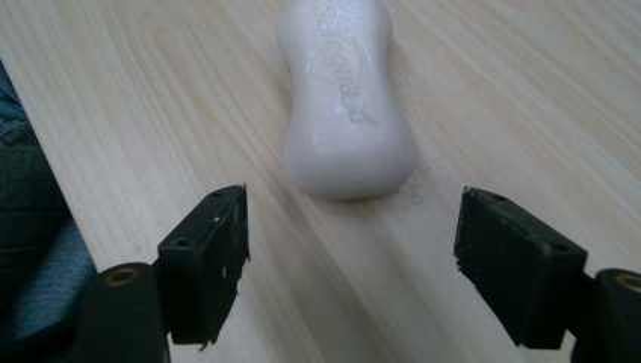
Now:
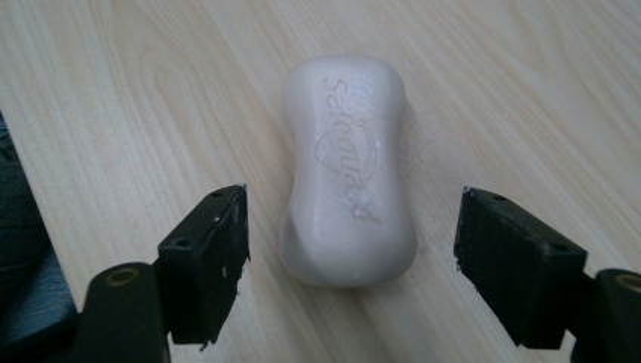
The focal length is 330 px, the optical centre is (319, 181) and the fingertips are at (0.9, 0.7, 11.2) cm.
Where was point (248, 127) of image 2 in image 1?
[246, 74]
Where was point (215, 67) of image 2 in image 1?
[211, 24]
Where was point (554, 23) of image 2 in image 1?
out of view
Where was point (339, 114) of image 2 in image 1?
[330, 34]
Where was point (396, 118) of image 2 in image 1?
[385, 38]
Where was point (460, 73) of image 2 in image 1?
[443, 13]
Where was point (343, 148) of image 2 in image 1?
[337, 62]
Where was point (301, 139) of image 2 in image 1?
[296, 62]
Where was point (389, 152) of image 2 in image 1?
[380, 65]
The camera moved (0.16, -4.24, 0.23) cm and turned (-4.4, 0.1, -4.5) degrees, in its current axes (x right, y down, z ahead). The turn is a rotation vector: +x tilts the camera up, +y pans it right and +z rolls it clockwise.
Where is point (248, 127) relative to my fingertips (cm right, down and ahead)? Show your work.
Same point in image 1: (246, 74)
Lens distortion: small
Without the rotation = (246, 74) rotated by (4.4, -0.1, 4.5) degrees = (253, 40)
Shift in y = 40 - 127 = -87 px
Pixels from centre = 40 - 181 = -141 px
Depth = (focal length * move down - pixels from centre * move ahead) / shift = (330 * (-4.24) - (-141) * 0.23) / (-87) = (-1399.2 - (-32.43)) / (-87) = -1366.77 / (-87) = 15.7 cm
Right of the camera = (x - centre x) * depth / focal length = (248 - 319) * 15.7 / 330 = -3.4 cm
Down from the camera = (y - centre y) * depth / focal length = (127 - 181) * 15.7 / 330 = -2.6 cm
Offset = (right, down, depth) - fingertips = (-3.4, -2.6, 15.7) - (0.9, 0.7, 11.2) = (-4.3, -3.3, 4.5) cm
Is that point where the fingertips would close? no
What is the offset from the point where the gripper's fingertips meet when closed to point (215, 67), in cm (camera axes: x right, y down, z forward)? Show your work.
Same point in image 1: (211, 24)
Lens distortion: small
Without the rotation = (211, 24) rotated by (4.4, -0.1, 4.5) degrees = (220, -17)
Shift in y = -17 - 67 = -84 px
Pixels from centre = -17 - 181 = -198 px
Depth = (focal length * move down - pixels from centre * move ahead) / shift = (330 * (-4.24) - (-198) * 0.23) / (-84) = (-1399.2 - (-45.54)) / (-84) = -1353.66 / (-84) = 16.1 cm
Right of the camera = (x - centre x) * depth / focal length = (215 - 319) * 16.1 / 330 = -5.1 cm
Down from the camera = (y - centre y) * depth / focal length = (67 - 181) * 16.1 / 330 = -5.6 cm
Offset = (right, down, depth) - fingertips = (-5.1, -5.6, 16.1) - (0.9, 0.7, 11.2) = (-6.0, -6.3, 4.9) cm
Is that point where the fingertips would close? no
